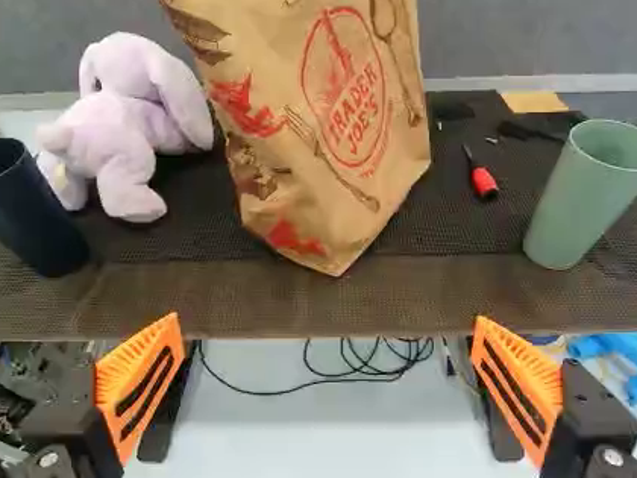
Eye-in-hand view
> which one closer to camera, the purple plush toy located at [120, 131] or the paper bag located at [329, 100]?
The paper bag.
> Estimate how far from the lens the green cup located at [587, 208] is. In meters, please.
0.392 meters.
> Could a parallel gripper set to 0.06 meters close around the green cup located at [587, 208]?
No.
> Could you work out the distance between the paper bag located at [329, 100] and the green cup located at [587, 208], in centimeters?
31.6 centimeters.
